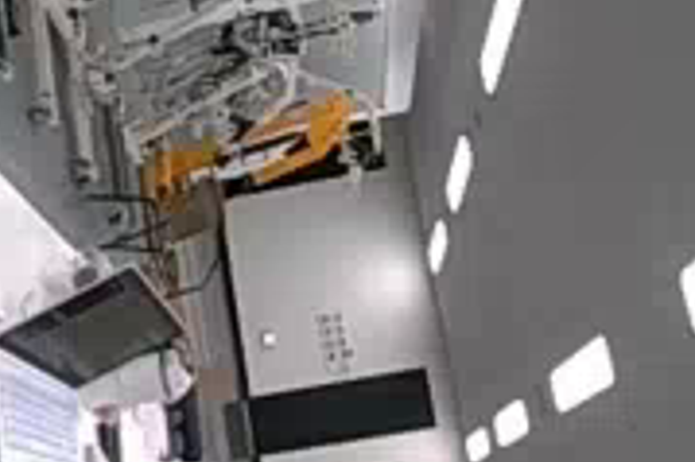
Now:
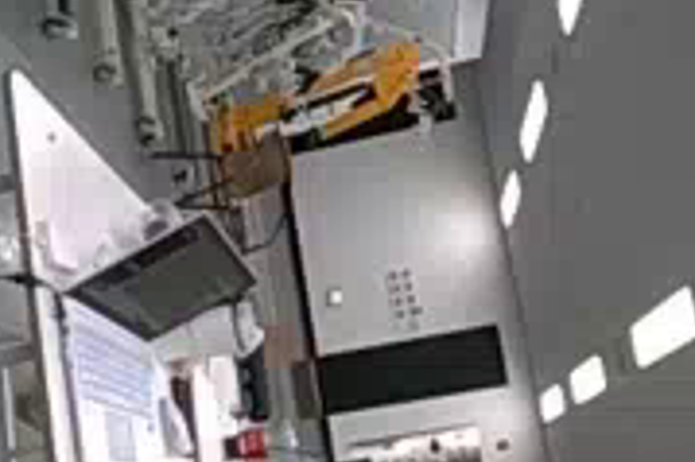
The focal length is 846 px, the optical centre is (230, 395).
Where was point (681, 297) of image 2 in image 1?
[596, 345]
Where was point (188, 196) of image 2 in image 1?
[122, 238]
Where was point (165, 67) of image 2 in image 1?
[101, 111]
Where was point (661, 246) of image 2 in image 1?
[575, 297]
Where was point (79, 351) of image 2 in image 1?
[3, 399]
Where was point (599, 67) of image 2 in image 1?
[520, 129]
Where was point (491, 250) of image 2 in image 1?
[419, 296]
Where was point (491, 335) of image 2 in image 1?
[420, 378]
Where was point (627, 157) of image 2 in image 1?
[545, 211]
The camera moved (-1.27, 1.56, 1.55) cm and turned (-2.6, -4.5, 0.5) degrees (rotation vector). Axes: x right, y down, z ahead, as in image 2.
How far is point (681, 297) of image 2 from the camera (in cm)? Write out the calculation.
Same point in image 1: (596, 345)
Lens distortion: small
Corrected for the turn = (596, 345) rotated by (2.6, 4.5, -0.5) degrees = (679, 300)
Shift in y = 300 - 297 = 3 px, too small to triangulate
Estimated depth: about 462.1 cm
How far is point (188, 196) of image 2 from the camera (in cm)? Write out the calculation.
Same point in image 1: (122, 238)
Lens distortion: small
Corrected for the turn = (122, 238) rotated by (2.6, 4.5, -0.5) degrees = (187, 200)
Shift in y = 200 - 196 = 4 px, too small to triangulate
Estimated depth: about 513.8 cm
